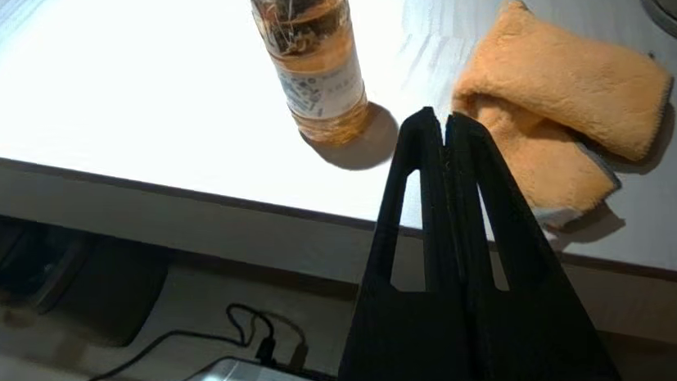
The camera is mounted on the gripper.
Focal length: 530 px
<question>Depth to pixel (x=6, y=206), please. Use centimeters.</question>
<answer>62.0 cm</answer>
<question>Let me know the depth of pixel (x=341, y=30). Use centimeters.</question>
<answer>35.9 cm</answer>
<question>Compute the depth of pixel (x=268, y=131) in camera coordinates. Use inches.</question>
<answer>18.4 in</answer>
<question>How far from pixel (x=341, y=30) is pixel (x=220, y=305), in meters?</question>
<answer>1.045 m</answer>
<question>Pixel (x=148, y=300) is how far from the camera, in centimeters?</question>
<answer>129.4 cm</answer>
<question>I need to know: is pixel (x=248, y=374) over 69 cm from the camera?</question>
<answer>yes</answer>
